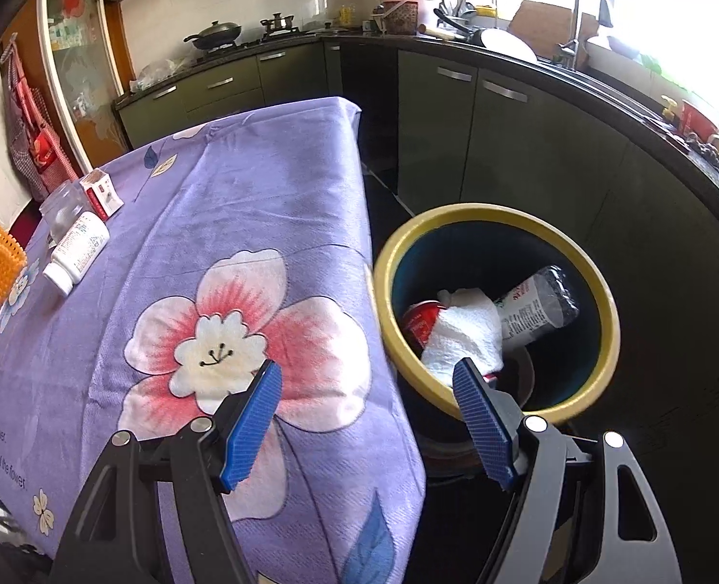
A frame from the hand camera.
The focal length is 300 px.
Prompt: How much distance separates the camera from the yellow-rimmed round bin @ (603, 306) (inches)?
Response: 8.2

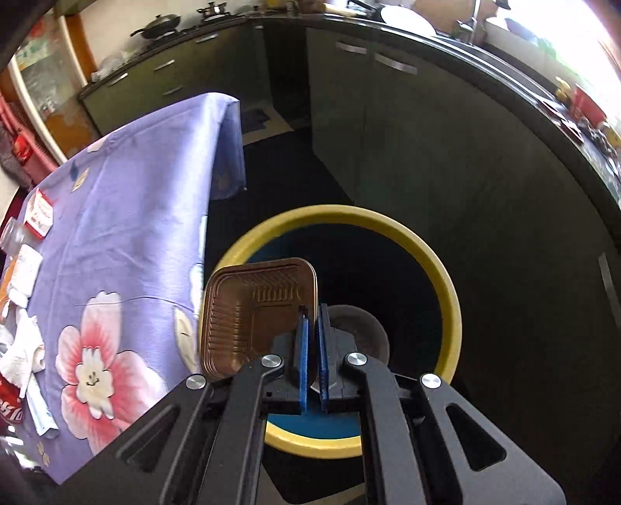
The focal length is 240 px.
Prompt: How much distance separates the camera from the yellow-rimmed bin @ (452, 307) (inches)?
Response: 7.2

